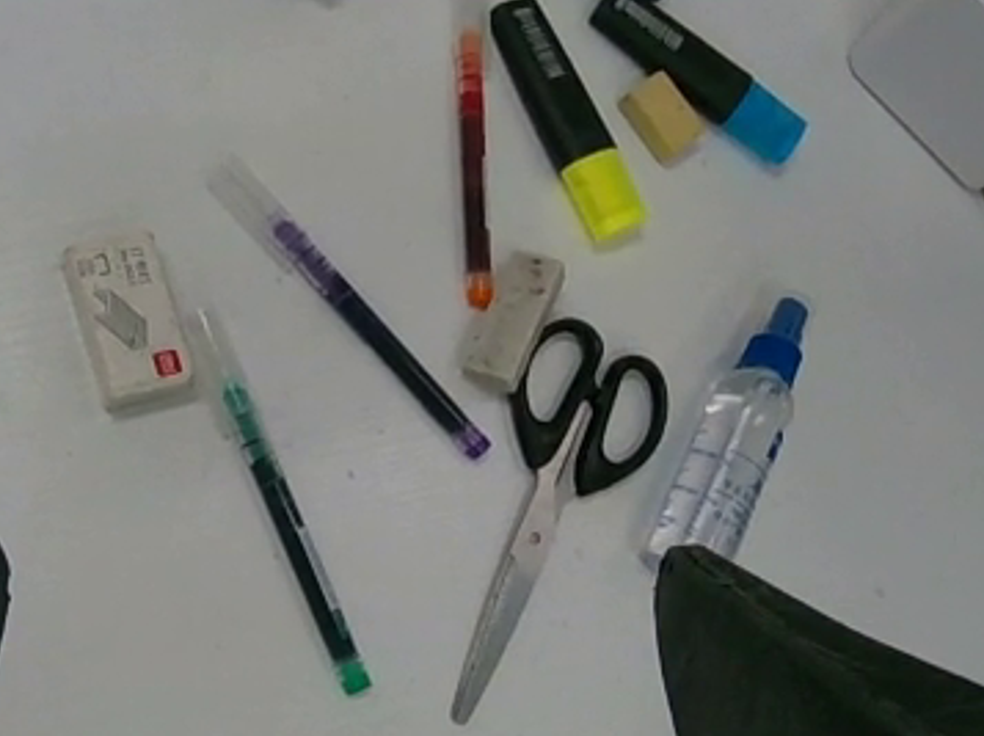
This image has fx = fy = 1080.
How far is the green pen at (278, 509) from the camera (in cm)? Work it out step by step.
Actual size ≈ 14.1 cm
Edges: (194, 312), (357, 692)
Apparent size = √((357 − 194)² + (692 − 312)²) = 413 px
Depth = focal length × actual size / apparent size = 1080 × 14.1 / 413 = 36.9 cm
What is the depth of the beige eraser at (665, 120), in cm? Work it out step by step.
Actual size ≈ 3.4 cm
Edges: (637, 83), (687, 149)
Apparent size = √((687 − 637)² + (149 − 83)²) = 83 px
Depth = focal length × actual size / apparent size = 1080 × 3.4 / 83 = 44.2 cm
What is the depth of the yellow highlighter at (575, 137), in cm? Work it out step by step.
Actual size ≈ 10.6 cm
Edges: (507, 1), (625, 235)
Apparent size = √((625 − 507)² + (235 − 1)²) = 262 px
Depth = focal length × actual size / apparent size = 1080 × 10.6 / 262 = 43.7 cm
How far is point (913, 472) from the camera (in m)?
0.462
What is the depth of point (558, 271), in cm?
40.4
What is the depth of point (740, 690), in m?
0.116
